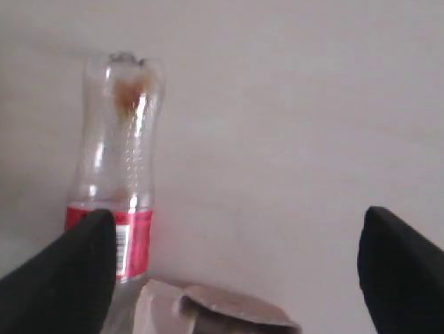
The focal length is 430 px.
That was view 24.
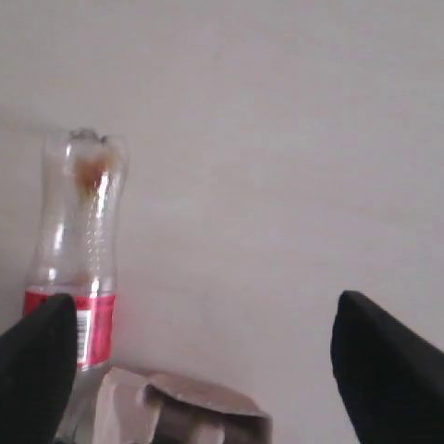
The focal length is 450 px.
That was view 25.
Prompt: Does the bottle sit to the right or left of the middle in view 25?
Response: left

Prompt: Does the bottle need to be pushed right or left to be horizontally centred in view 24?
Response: right

